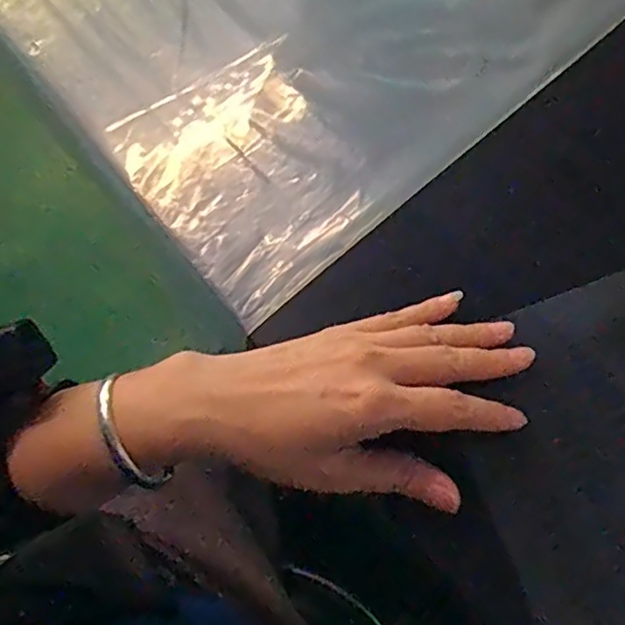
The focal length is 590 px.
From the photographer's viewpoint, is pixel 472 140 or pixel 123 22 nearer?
pixel 472 140

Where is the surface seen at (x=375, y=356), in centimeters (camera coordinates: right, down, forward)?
(3.2, 2.0, 28.4)

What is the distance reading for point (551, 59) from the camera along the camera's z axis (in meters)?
0.381

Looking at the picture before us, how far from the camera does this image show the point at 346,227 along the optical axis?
1.173ft

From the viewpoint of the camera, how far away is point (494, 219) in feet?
1.141

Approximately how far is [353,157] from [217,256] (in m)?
0.107

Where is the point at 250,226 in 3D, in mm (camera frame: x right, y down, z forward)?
(-36, -54, 367)

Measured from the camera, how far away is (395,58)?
0.395 m

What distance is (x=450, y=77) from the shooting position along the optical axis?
382 mm

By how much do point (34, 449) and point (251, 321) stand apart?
11.8 cm

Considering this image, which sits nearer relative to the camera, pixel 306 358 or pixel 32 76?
pixel 306 358

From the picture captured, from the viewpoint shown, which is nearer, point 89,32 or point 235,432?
point 235,432

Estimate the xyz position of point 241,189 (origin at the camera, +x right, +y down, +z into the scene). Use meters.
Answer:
(-0.043, -0.079, 0.375)

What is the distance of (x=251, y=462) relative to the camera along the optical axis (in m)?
0.274

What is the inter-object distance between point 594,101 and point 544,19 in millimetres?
81

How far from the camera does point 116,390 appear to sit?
302mm

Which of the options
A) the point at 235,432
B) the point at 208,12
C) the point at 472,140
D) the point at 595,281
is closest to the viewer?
the point at 235,432

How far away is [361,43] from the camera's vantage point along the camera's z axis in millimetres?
402

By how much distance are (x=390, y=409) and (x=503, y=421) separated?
2.42 inches

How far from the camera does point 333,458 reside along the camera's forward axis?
0.278m

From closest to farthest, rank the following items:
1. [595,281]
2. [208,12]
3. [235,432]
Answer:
[235,432]
[595,281]
[208,12]

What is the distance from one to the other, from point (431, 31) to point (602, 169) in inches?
6.26

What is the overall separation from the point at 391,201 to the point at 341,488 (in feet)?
0.565
